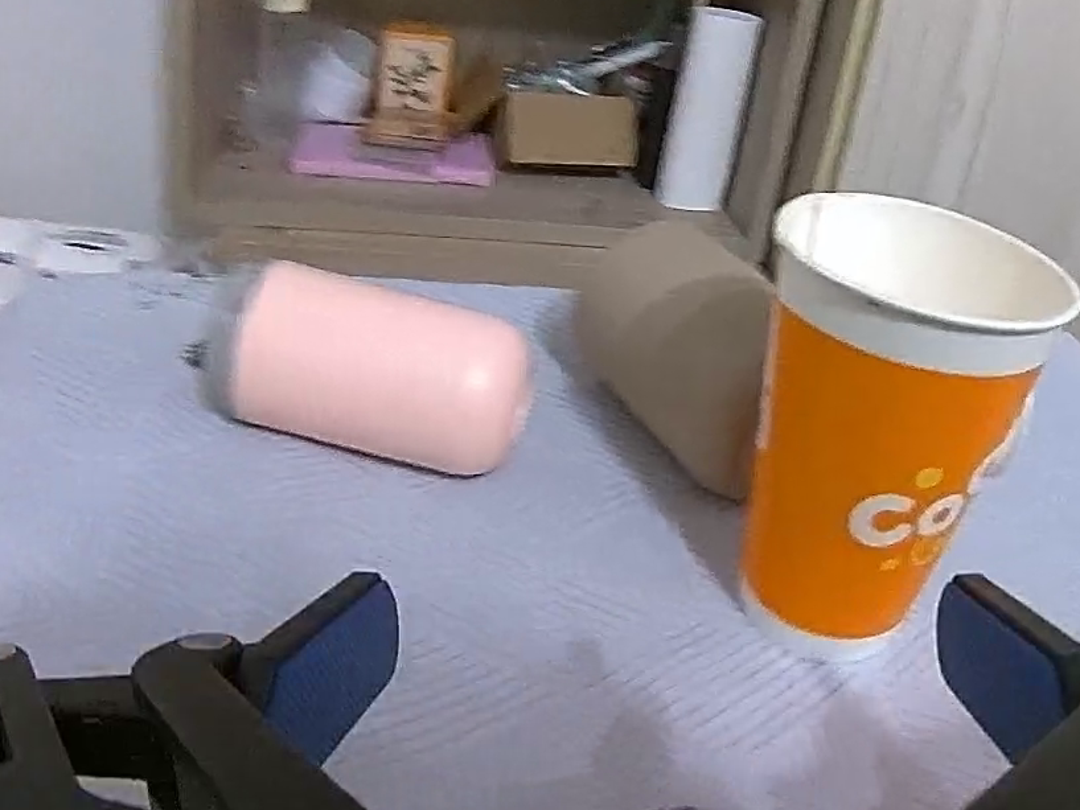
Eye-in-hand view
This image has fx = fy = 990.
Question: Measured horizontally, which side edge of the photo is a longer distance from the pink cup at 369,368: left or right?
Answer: right

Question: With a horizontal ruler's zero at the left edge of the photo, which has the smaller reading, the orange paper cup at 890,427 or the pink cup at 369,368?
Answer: the pink cup

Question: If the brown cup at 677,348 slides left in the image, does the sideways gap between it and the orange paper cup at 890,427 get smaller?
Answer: no

